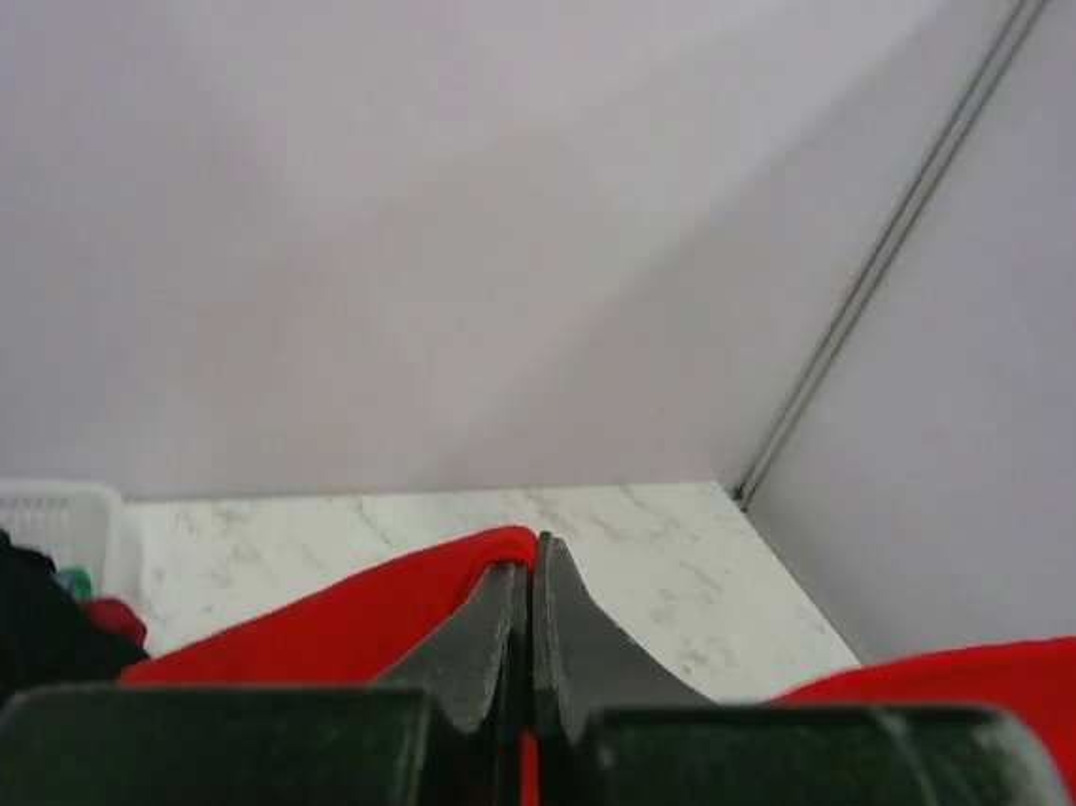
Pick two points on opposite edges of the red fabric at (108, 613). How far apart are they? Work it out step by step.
Real span ≈ 5.4 cm
Edges: (84, 602), (146, 630)
Apparent span = √((146 - 84)² + (630 - 602)²) = 68 px
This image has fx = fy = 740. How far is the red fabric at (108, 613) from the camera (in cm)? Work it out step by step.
Depth = focal length × real span / apparent span = 740 × 5.4 / 68 = 58.8 cm
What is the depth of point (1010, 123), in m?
0.893
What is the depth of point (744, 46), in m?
0.786
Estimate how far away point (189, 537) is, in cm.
85.6
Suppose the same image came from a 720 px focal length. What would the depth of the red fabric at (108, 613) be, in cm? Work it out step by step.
Depth = focal length × real span / apparent span = 720 × 5.4 / 68 = 57.2 cm
